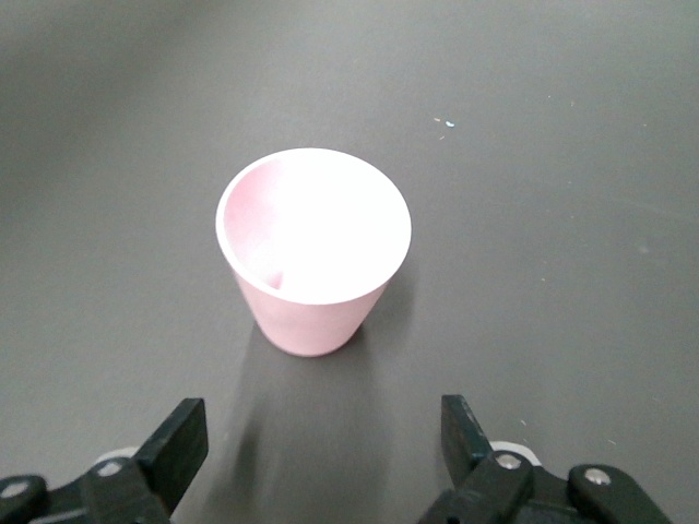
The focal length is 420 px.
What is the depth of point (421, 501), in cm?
18.6
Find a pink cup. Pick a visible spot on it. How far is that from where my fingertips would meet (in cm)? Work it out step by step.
Where the fingertips would meet: pixel (326, 426), depth ≈ 16.4 cm
Pink cup: pixel (314, 223), depth ≈ 20.9 cm
Ahead = object depth − fingertip depth = 20.9 − 16.4 = 4.5 cm
Right of the fingertips ≈ -0.9 cm
Down from the fingertips ≈ -8.4 cm
Total distance = √(ahead² + right² + down²) = √(4.5² + (-0.9)² + (-8.4)²) = 9.6 cm
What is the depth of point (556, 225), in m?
0.286
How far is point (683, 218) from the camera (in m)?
0.304
